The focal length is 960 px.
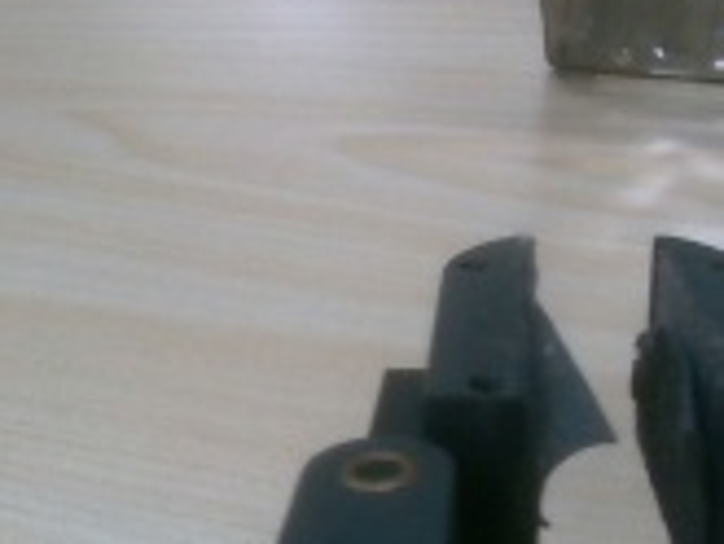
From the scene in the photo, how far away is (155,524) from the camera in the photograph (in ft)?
0.559

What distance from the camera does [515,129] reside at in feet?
0.774

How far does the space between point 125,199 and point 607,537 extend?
0.151 m

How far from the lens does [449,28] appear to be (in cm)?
28.0

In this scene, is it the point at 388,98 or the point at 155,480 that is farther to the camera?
the point at 388,98

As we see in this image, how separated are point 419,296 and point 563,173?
0.160 feet

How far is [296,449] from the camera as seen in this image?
0.176m

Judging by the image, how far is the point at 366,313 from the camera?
197mm

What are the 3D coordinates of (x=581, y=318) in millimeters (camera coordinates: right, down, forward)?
(43, 9, 184)

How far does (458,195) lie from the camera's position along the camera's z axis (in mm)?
220

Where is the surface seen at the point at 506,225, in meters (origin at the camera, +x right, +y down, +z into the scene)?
(0.033, -0.010, 0.209)

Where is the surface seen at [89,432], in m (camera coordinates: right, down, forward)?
(-0.050, 0.030, 0.190)

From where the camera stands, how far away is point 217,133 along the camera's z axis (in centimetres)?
26.1

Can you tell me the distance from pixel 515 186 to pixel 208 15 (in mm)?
145

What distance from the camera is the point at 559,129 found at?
0.232m

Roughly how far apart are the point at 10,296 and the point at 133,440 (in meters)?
0.061

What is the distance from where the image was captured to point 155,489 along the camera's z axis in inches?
6.94

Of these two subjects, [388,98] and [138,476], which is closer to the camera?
[138,476]
